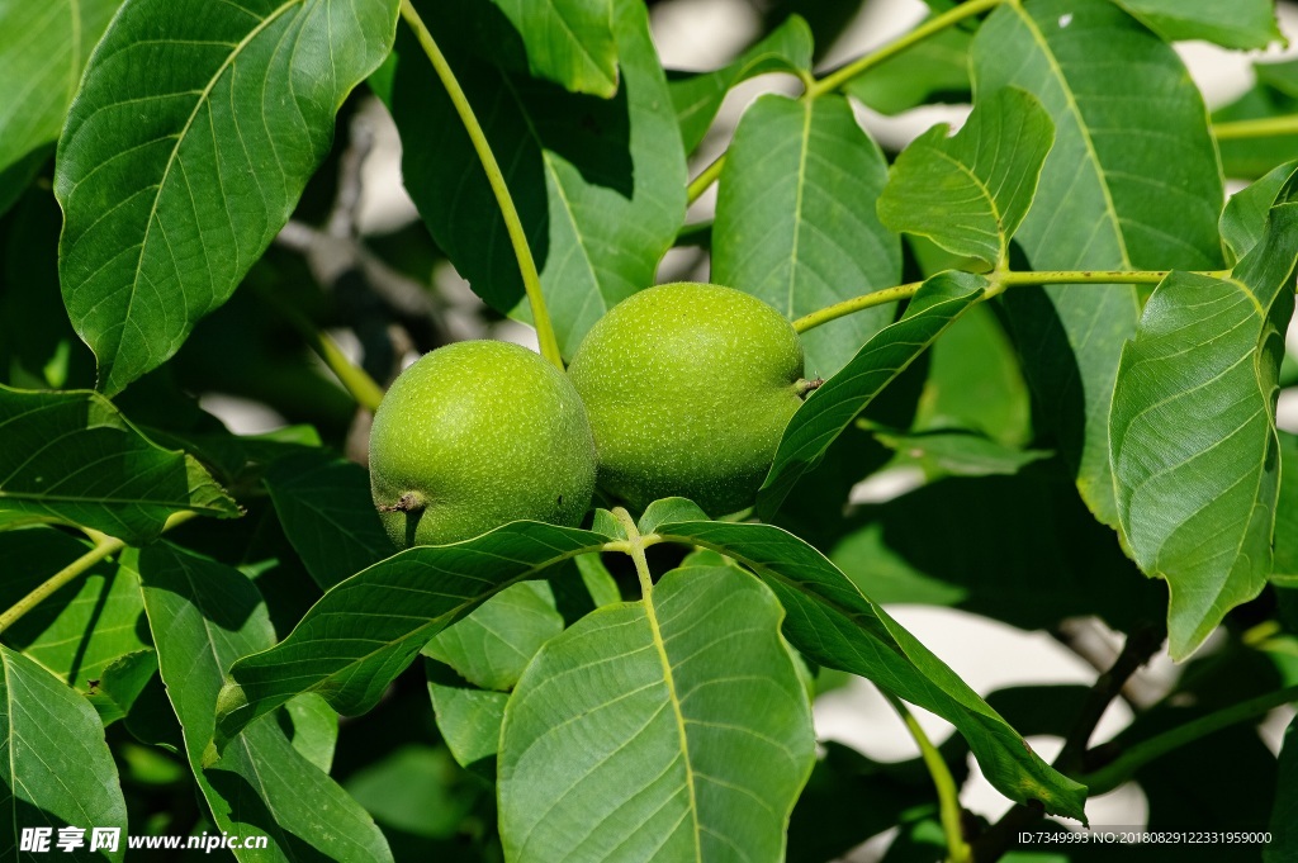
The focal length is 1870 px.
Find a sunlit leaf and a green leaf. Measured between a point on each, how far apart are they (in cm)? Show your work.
Sunlit leaf: at (389, 619), depth ≈ 32.5 cm
Green leaf: at (880, 650), depth ≈ 32.5 cm
Gap across the image ≈ 8.5 cm
Depth gap = 32.5 - 32.5 = 0.0 cm
Distance = sqrt(gap across the image^2 + depth gap^2) = sqrt(8.5^2 + 0.0^2) = 8.5 cm
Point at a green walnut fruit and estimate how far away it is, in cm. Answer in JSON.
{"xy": [688, 393], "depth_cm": 36.1}
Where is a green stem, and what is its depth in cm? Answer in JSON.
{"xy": [995, 289], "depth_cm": 37.4}
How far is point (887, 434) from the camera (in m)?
0.458
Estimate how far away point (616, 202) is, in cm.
41.9
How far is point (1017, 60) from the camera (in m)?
0.424
